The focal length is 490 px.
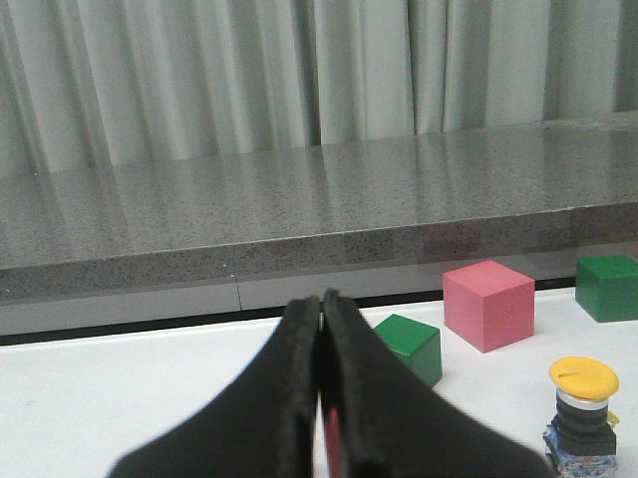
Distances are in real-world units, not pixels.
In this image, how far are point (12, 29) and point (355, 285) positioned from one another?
0.980m

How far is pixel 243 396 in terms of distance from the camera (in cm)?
7.4

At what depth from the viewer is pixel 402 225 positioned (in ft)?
1.731

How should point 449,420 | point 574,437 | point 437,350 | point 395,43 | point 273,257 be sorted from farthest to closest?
point 395,43 > point 273,257 > point 437,350 > point 574,437 > point 449,420

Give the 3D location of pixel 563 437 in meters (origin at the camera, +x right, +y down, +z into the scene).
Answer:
(0.154, 0.140, 0.311)

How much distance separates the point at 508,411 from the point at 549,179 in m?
0.354

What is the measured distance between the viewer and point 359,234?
20.72 inches

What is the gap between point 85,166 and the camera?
1146 millimetres

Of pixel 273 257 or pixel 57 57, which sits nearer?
pixel 273 257

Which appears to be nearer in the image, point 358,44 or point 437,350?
point 437,350

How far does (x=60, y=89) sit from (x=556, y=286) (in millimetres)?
1047

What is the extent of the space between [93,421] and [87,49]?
33.94 inches

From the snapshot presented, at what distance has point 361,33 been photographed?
1065mm

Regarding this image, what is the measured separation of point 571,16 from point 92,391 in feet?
3.863

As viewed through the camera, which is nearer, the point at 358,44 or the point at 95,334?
the point at 95,334

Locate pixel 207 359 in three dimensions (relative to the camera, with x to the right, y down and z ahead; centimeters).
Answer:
(-11.2, 14.4, 49.3)

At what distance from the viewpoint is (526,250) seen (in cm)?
53.9

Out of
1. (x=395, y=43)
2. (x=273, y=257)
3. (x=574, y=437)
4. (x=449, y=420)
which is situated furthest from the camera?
(x=395, y=43)

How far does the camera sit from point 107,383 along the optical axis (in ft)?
1.557

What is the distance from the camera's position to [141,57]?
1.075 m

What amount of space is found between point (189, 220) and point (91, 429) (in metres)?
0.281

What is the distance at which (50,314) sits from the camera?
564mm

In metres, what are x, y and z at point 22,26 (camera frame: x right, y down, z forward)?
(-0.617, -0.396, 1.021)
